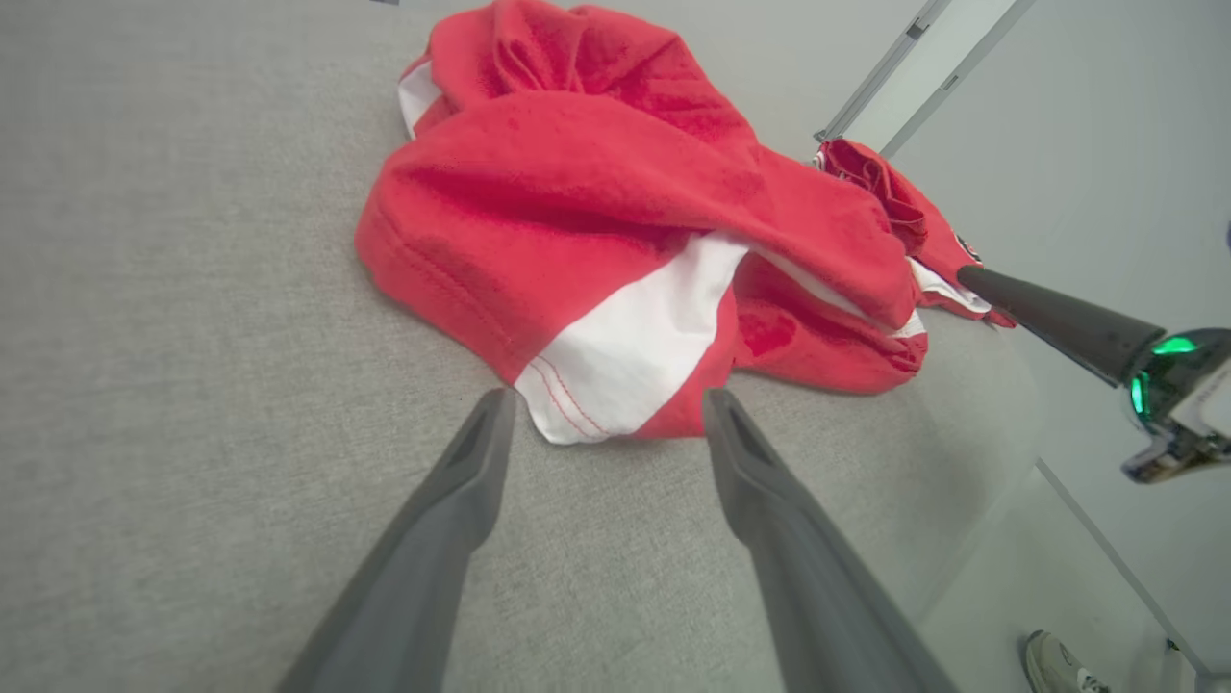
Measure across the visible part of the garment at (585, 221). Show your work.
Physical size ≈ 25.6 cm
Endpoints: (402, 110), (870, 393)
Apparent size = √((870 − 402)² + (393 − 110)²) = 547 px
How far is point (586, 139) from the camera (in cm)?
15.5
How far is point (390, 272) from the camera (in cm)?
14.8
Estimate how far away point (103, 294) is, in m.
0.118
